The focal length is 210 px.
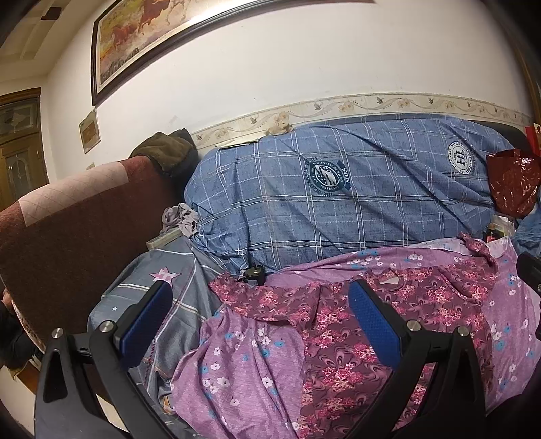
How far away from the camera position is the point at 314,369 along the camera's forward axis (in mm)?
312

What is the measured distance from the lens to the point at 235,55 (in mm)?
770

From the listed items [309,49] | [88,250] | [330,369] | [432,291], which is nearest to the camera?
[330,369]

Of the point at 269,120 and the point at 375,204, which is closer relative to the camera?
the point at 375,204

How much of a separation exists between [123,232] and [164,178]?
32.3 cm

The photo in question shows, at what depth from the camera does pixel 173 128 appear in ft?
3.227

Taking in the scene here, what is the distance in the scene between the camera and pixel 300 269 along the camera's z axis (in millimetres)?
639

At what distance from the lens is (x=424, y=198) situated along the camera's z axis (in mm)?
516

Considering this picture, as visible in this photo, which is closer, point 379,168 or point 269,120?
point 379,168

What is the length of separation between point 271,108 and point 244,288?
2.486 feet

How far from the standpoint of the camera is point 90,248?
476 millimetres

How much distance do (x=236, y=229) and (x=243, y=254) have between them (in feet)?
0.284

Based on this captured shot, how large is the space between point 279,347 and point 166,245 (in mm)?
568

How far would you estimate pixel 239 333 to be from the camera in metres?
0.457

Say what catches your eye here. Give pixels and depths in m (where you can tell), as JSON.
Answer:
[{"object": "grey striped cloth", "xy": [191, 287], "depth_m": 0.565}, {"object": "brown armrest", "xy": [74, 243]}]

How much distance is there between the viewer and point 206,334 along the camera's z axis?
1.466 ft

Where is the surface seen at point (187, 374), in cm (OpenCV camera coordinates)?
(-15.3, 32.2, 32.6)

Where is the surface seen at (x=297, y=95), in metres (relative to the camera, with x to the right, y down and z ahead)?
(0.166, -0.557, 0.796)
